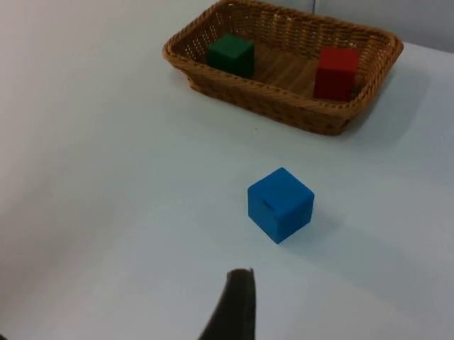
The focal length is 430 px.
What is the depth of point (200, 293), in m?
0.424
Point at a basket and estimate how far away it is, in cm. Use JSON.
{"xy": [289, 38], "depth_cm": 66.7}
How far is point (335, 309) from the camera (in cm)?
40.7
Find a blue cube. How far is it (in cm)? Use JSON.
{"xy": [279, 200], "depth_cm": 43.5}
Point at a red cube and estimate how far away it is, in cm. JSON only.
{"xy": [338, 64], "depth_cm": 56.0}
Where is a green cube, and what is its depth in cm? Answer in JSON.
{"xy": [230, 53], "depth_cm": 59.2}
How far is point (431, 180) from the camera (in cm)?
50.5
